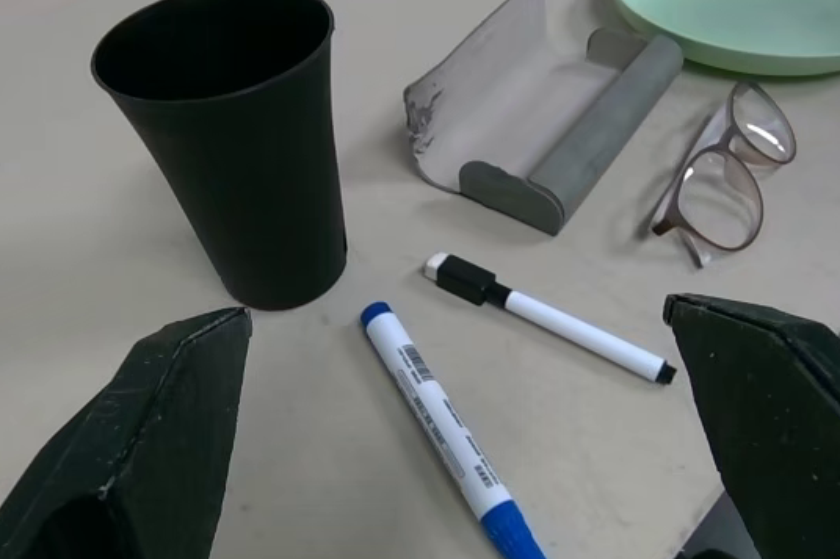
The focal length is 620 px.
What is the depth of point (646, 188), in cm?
28.5
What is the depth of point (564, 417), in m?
0.22
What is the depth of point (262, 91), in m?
0.18
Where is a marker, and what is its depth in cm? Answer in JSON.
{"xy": [499, 515], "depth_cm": 18.8}
